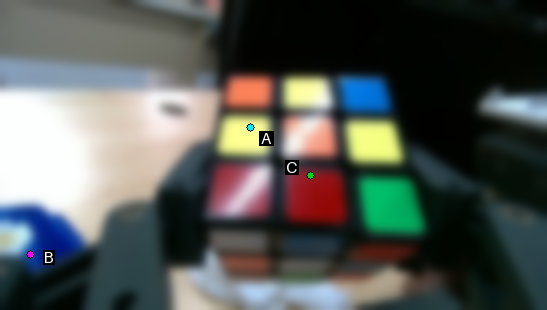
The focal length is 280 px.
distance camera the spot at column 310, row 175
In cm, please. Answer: Close to 8.1 cm.
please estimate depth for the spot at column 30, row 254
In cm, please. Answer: The depth is 15.5 cm.
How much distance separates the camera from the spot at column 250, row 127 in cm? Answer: Around 9.1 cm.
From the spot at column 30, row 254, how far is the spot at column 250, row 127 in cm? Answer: Roughly 15.7 cm in a straight line.
